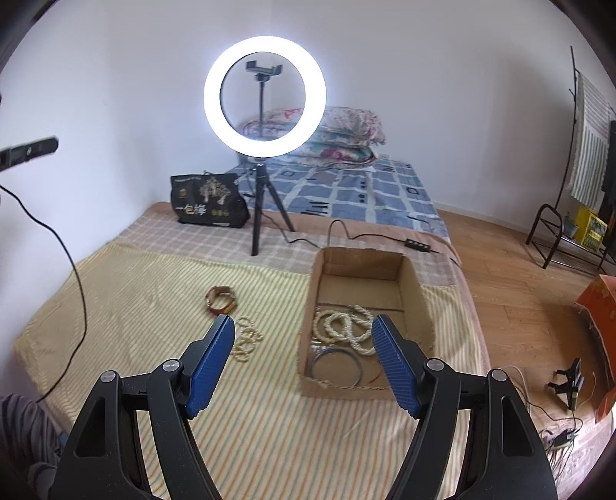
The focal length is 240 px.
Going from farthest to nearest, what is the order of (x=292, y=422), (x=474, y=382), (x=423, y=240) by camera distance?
(x=423, y=240), (x=292, y=422), (x=474, y=382)

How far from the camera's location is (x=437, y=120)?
120.3 centimetres

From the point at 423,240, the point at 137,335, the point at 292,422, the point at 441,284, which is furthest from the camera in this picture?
the point at 423,240

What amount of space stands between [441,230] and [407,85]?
116.3cm

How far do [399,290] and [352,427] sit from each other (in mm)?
261

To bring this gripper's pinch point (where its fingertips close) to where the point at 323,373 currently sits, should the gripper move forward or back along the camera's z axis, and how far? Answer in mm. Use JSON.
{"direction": "forward", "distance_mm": 158}

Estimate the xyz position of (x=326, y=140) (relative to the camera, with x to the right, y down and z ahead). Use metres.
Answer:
(0.115, -0.570, 1.070)

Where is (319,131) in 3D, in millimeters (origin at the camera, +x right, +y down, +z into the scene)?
(82, -613, 1055)

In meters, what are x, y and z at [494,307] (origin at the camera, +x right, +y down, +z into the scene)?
(0.834, 0.226, 0.763)

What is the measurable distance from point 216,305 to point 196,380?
34.9cm

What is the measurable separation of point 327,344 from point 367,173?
3.228 ft

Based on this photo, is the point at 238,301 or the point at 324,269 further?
the point at 324,269

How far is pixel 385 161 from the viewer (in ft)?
4.509

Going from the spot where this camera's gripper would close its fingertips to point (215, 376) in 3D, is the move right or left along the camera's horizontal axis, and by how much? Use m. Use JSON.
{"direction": "left", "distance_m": 0.036}

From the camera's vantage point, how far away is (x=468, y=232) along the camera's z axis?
1287 mm

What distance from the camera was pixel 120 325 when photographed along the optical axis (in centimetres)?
33.0

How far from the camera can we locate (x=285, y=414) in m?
0.244

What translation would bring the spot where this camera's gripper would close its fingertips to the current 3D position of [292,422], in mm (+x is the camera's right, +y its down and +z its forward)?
(-14, 165, 107)

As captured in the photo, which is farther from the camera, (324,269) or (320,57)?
(320,57)

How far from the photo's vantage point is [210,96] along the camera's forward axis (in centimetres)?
38.0

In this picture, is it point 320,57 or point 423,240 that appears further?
point 320,57

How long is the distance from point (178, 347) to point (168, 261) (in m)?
0.248

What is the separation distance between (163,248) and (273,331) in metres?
0.385

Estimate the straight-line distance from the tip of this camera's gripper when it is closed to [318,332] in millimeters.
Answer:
227

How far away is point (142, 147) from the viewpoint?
601mm

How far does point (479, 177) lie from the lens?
1.297 m

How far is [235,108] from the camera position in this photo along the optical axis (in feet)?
3.507
